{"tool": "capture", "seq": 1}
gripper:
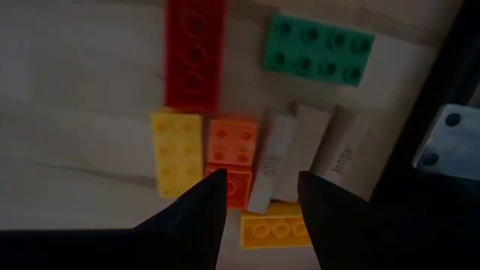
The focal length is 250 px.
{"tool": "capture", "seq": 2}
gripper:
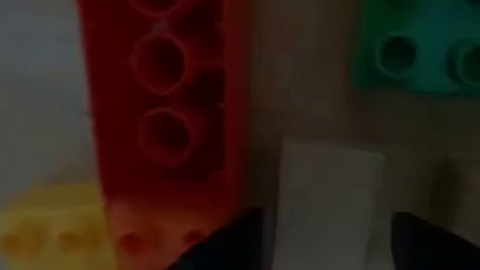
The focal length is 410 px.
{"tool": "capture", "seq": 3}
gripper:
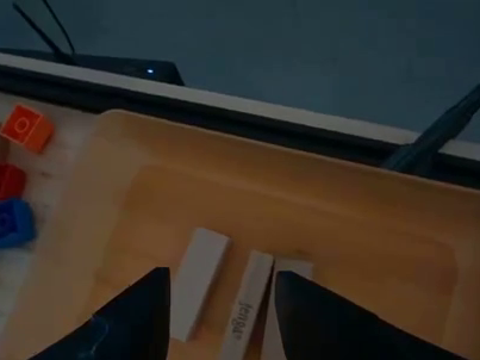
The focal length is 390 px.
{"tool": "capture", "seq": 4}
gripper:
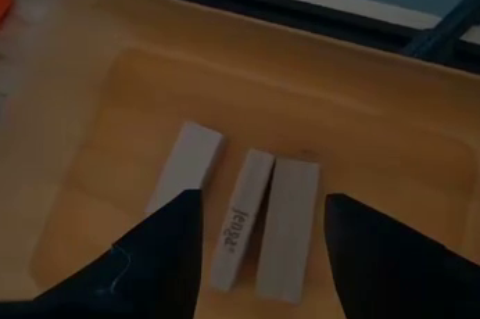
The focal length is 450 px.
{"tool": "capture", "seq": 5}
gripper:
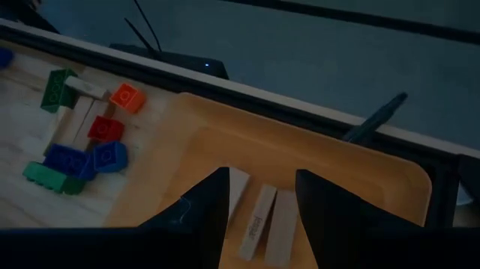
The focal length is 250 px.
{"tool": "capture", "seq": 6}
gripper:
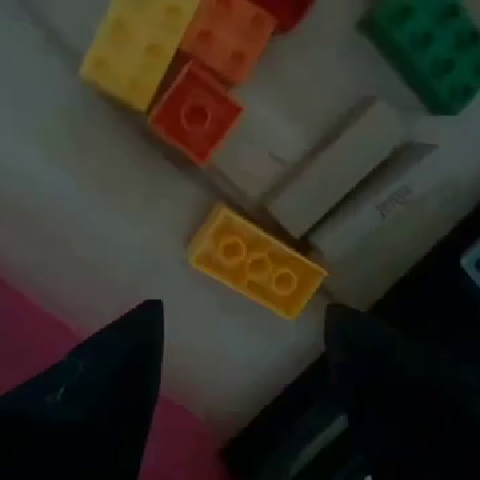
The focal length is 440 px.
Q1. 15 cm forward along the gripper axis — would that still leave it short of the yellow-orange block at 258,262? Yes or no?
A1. no

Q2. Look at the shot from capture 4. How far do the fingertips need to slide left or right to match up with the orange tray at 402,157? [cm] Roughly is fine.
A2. Looks like 9 cm to the right.

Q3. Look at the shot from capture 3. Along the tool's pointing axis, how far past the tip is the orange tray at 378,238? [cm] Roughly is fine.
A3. About 14 cm along the axis.

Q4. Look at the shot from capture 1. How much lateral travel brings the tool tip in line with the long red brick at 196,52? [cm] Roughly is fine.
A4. It's 4 cm to the left.

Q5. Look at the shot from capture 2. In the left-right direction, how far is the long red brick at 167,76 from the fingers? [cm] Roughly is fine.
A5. About 4 cm to the left.

